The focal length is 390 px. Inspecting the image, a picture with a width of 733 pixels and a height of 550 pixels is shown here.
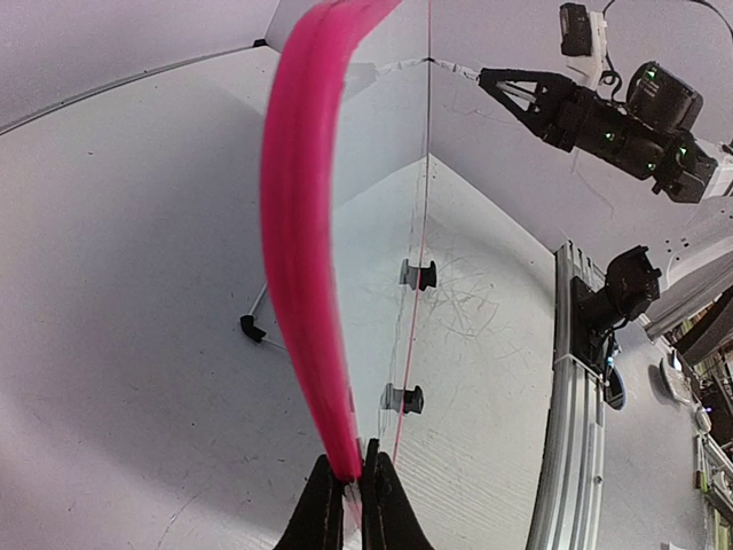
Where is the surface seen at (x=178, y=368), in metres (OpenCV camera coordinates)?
(-0.135, 0.076, 0.268)

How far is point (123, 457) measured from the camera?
21.0cm

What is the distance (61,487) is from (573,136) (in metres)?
0.506

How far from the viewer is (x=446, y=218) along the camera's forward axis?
0.570 m

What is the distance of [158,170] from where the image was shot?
1.225 feet

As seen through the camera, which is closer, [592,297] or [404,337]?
[404,337]

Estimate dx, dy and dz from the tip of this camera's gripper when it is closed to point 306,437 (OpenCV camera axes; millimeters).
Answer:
(-39, 80, 190)

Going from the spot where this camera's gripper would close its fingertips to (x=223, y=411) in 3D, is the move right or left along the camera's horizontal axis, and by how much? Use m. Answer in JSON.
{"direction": "left", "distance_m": 0.099}

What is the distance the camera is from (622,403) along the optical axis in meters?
0.486

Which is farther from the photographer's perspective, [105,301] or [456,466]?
[456,466]

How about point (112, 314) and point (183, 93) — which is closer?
point (112, 314)

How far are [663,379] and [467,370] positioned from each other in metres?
0.576

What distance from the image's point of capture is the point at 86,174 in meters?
0.324

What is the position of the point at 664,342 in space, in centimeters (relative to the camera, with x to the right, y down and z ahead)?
(76.5, 18.3, 74.7)

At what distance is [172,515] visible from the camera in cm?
20.3

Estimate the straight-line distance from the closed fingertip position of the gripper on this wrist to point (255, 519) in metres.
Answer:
0.194

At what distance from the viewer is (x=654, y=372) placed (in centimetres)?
63.2

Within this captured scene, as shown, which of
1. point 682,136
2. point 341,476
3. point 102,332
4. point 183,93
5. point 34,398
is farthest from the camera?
point 183,93

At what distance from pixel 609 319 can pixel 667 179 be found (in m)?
0.280

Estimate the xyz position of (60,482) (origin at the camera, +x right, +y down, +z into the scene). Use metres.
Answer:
(-0.194, 0.140, 0.176)

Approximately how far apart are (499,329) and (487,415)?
0.129 metres

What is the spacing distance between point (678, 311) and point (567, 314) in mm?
381

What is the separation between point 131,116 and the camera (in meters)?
0.399

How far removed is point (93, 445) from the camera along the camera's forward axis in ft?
0.668

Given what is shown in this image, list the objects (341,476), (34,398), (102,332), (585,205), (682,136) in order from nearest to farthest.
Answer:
(341,476)
(34,398)
(102,332)
(682,136)
(585,205)

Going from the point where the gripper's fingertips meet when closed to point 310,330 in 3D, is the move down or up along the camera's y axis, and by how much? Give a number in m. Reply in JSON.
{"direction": "up", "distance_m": 0.044}

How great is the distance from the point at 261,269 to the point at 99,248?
154mm
